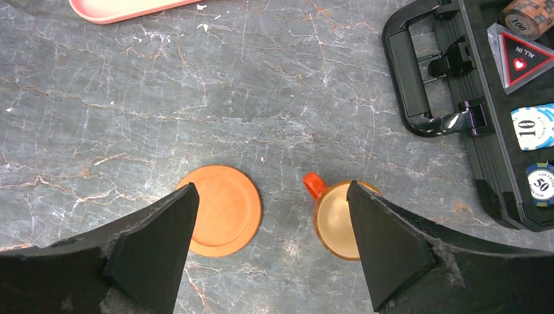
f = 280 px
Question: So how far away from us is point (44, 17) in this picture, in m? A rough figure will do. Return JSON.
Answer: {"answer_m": 0.31}

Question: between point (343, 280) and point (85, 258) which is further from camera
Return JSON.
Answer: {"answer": "point (343, 280)"}

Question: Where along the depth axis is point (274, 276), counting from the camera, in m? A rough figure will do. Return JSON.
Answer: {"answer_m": 0.28}

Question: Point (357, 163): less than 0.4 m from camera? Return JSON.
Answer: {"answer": true}

